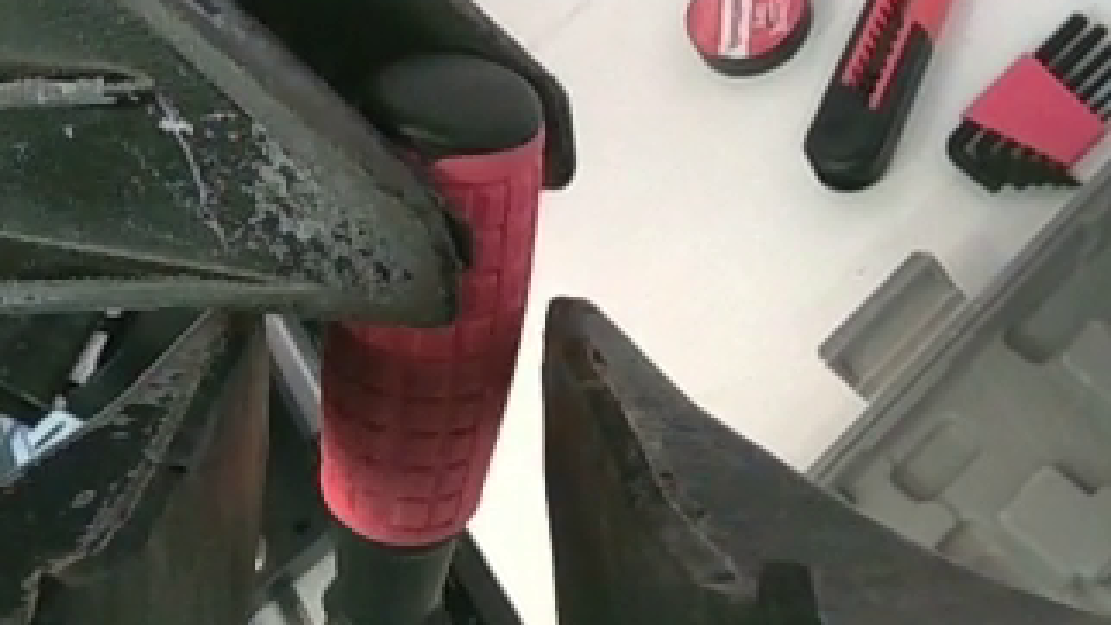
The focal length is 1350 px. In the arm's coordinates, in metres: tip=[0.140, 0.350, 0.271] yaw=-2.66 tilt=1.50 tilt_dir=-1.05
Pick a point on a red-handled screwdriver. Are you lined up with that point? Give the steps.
Red-handled screwdriver: pixel (412, 395)
Spot straight below the gripper: (401, 321)
Gap right in the image ≈ 0.002 m
Gap up in the image ≈ -0.010 m
Image right, in the arm's axes = (cos(yaw), sin(yaw)) = (cos(-2.66), sin(-2.66)) = (-0.886, -0.463)
Image up, in the arm's axes = (-sin(yaw), cos(yaw)) = (0.463, -0.886)
Move = gap right * image right + gap up * image up = 0.002 * (-0.886, -0.463) + (-0.010) * (0.463, -0.886) = (-0.006, 0.008) m
New position = tip + move = (0.140, 0.350) + (-0.006, 0.008) = (0.134, 0.358) m
Length of the move = sqrt((-0.006)^2 + 0.008^2) = 0.010 m
Lined up (within 0.02 m)? 0.010 < 0.02, so yes
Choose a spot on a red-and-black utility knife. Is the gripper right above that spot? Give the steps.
Red-and-black utility knife: pixel (895, 39)
Spot straight below the gripper: (401, 321)
Gap right in the image ≈ 0.035 m
Gap up in the image ≈ 0.206 m
Image right, in the arm's axes = (cos(yaw), sin(yaw)) = (cos(-2.66), sin(-2.66)) = (-0.886, -0.463)
Image up, in the arm's axes = (-sin(yaw), cos(yaw)) = (0.463, -0.886)
Move = gap right * image right + gap up * image up = 0.035 * (-0.886, -0.463) + 0.206 * (0.463, -0.886) = (0.064, -0.199) m
New position = tip + move = (0.140, 0.350) + (0.064, -0.199) = (0.204, 0.151) m
Length of the move = sqrt(0.064^2 + (-0.199)^2) = 0.209 m
Lined up (within 0.02 m)? 0.209 >= 0.02, so no
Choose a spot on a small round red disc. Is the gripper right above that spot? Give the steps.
Small round red disc: pixel (746, 15)
Spot straight below the gripper: (401, 321)
Gap right in the image ≈ -0.011 m, after correcting for the viewing angle (in raw pixels, the point is right of the landing spot)
Gap up in the image ≈ 0.237 m
Image right, in the arm's axes = (cos(yaw), sin(yaw)) = (cos(-2.66), sin(-2.66)) = (-0.886, -0.463)
Image up, in the arm's axes = (-sin(yaw), cos(yaw)) = (0.463, -0.886)
Move = gap right * image right + gap up * image up = -0.011 * (-0.886, -0.463) + 0.237 * (0.463, -0.886) = (0.119, -0.205) m
New position = tip + move = (0.140, 0.350) + (0.119, -0.205) = (0.259, 0.145) m
Length of the move = sqrt(0.119^2 + (-0.205)^2) = 0.237 m
Lined up (within 0.02 m)? 0.237 >= 0.02, so no
